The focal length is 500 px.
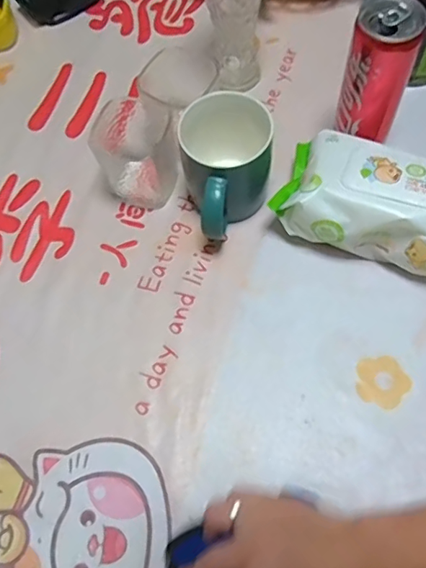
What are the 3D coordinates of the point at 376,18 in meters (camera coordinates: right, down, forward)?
(0.132, -0.211, 0.422)

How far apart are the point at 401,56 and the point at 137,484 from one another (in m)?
0.411

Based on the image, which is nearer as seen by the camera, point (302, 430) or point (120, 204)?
point (302, 430)

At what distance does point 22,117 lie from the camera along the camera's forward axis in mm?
590

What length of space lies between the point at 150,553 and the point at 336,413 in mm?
191

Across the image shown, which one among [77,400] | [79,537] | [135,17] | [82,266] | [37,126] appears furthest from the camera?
[135,17]

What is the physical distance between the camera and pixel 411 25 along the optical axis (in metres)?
0.417

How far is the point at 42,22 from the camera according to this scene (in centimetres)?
65.4

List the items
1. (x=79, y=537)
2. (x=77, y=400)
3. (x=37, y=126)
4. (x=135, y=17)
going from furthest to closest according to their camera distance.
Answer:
(x=135, y=17) → (x=37, y=126) → (x=77, y=400) → (x=79, y=537)

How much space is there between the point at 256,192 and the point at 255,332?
5.45 inches

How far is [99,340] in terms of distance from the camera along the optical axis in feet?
1.516

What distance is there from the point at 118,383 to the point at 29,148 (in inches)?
11.53

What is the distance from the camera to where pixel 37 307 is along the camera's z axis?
482 millimetres

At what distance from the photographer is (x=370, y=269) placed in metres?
0.473

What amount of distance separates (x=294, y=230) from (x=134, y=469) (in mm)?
258

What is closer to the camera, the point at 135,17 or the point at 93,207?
the point at 93,207

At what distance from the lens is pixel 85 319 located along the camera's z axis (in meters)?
0.472

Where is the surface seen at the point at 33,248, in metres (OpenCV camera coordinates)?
(-0.180, -0.033, 0.514)

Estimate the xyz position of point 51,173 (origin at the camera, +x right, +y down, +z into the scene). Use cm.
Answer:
(-17.2, -11.6, 55.3)

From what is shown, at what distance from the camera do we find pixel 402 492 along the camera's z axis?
382 millimetres

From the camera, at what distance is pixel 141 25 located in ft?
2.124

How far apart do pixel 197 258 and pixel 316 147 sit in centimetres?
15.3

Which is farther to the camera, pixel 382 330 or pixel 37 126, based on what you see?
pixel 37 126
